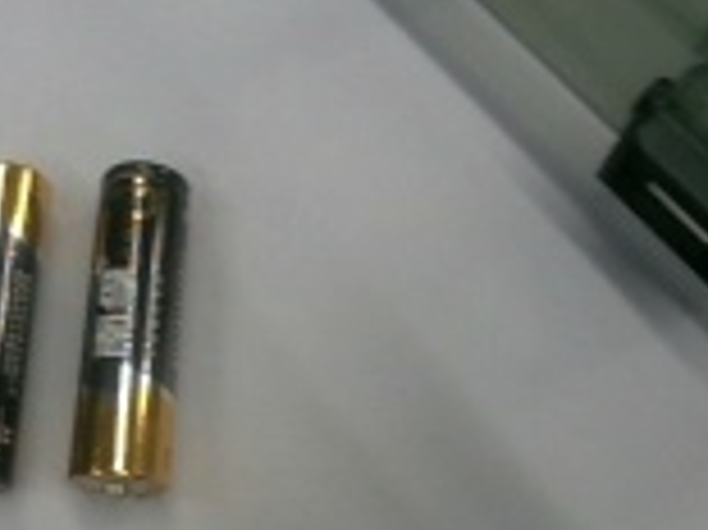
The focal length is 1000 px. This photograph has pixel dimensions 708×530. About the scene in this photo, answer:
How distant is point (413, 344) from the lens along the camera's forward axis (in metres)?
0.151

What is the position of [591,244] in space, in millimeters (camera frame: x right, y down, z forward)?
(36, -3, 159)

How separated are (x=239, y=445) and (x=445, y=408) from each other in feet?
0.100

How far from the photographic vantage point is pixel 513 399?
148 millimetres

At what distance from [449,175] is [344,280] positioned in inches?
1.00

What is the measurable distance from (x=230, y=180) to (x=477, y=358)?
0.049m

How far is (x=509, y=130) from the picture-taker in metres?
0.168

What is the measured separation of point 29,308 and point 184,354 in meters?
0.024

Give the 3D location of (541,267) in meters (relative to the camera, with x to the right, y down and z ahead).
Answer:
(0.028, 0.000, 0.158)

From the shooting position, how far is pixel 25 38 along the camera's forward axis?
0.172 m

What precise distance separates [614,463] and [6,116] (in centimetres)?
11.1

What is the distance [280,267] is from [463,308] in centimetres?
2.9

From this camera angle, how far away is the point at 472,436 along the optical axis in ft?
0.477

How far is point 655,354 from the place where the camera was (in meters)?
0.152

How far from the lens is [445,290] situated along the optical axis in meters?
0.155

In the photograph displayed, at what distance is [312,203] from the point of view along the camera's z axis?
0.526 feet

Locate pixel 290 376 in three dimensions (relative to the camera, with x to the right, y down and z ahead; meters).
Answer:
(-0.010, 0.017, 0.148)

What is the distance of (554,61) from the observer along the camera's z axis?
0.167m
